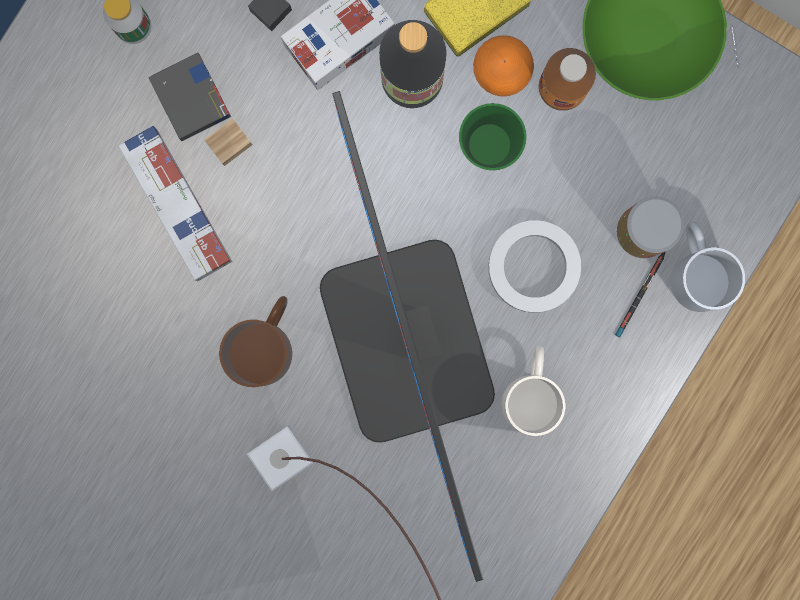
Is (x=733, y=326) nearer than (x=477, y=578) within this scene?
No

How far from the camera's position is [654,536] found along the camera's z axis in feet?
10.806

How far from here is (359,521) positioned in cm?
238.2

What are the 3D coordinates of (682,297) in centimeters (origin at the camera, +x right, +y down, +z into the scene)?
(33.6, -0.3, 233.6)

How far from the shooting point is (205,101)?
2371mm

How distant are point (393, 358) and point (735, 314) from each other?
3.578 ft

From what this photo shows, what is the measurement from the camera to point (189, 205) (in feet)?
7.735

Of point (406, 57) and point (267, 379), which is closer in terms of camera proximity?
point (406, 57)

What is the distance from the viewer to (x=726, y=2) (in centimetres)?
332.3

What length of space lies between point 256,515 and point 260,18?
1.976ft

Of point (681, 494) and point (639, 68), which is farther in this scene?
point (681, 494)

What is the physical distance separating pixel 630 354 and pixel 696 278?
4.82 inches

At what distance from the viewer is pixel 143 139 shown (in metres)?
2.360

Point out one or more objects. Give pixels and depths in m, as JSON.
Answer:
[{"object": "mug", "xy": [534, 401], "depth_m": 2.383}, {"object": "block", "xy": [228, 142], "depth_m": 2.367}]

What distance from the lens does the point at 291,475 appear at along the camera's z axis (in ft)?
7.737

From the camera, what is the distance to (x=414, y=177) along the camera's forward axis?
239.6 centimetres

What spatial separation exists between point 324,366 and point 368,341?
0.062m

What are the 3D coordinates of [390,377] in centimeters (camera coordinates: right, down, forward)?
(-1.2, 9.4, 237.8)
